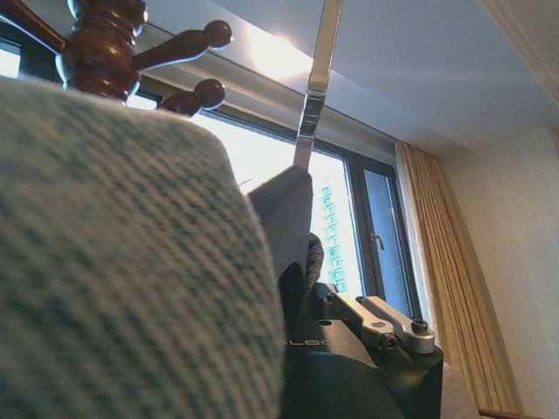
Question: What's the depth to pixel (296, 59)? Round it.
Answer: 1.7 m

